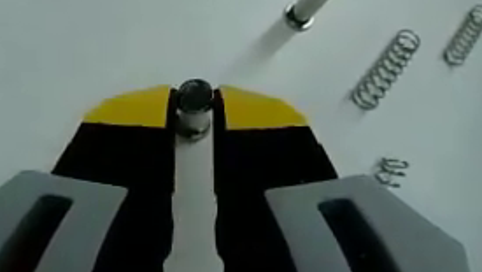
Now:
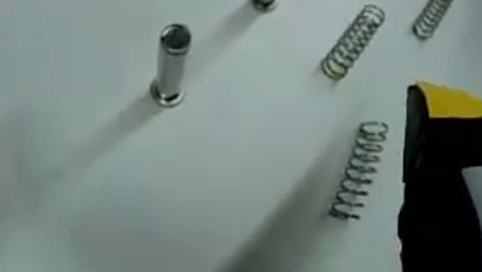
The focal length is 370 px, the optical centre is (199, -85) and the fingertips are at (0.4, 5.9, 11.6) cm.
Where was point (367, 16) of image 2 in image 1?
[402, 42]
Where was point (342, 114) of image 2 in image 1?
[367, 149]
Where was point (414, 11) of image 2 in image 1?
[446, 35]
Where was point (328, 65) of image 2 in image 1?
[359, 95]
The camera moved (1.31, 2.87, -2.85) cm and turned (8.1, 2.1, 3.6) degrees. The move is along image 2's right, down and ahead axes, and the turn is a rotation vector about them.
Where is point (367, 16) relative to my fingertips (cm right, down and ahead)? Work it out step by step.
Same point in image 1: (402, 42)
Lens distortion: too large to triangulate
Depth ≈ 20.0 cm
Right of the camera ≈ 10.1 cm
Down from the camera ≈ 6.1 cm
Offset = (right, down, depth) - fingertips = (10.1, 6.1, 20.0) - (0.4, 5.9, 11.6) = (9.7, 0.2, 8.4) cm
If I closed now, would that point be between the fingertips? no
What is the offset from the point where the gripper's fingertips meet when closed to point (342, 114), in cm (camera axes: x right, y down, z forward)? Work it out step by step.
Same point in image 1: (367, 149)
Lens distortion: too large to triangulate
Depth ≈ 16.1 cm
Right of the camera ≈ 7.4 cm
Down from the camera ≈ 10.3 cm
Offset = (right, down, depth) - fingertips = (7.4, 10.3, 16.1) - (0.4, 5.9, 11.6) = (7.0, 4.4, 4.5) cm
If I closed now, would that point be between the fingertips? no
